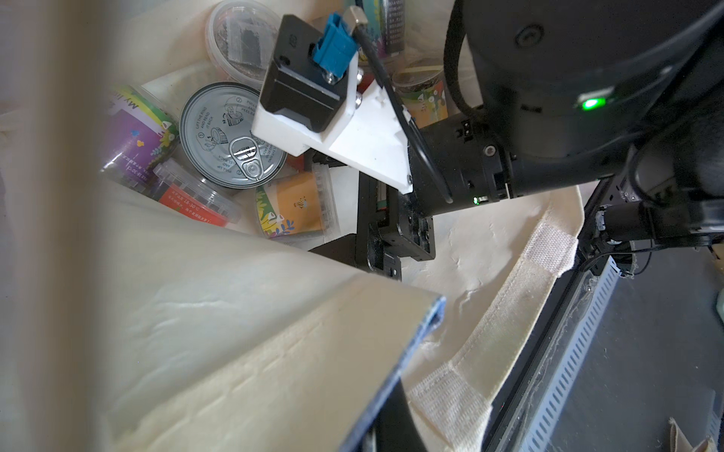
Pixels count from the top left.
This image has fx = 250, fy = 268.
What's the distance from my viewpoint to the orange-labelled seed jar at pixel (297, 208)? 0.229 m
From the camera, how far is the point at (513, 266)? 0.185 m
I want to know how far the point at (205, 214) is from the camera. 0.194 m
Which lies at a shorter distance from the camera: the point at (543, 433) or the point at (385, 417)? the point at (385, 417)
